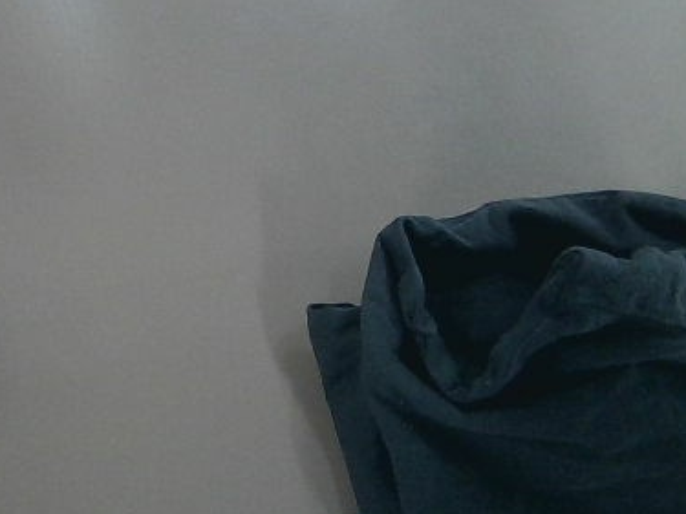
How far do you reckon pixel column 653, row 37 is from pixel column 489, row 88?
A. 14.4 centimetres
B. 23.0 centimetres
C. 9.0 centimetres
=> C
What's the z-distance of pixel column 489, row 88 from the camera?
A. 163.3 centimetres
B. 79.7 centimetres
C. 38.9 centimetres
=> C
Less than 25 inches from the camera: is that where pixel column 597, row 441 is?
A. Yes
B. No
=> A
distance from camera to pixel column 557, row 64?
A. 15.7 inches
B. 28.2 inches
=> A
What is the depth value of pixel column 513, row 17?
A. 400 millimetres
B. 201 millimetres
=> A
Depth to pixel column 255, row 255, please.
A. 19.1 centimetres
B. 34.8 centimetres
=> B
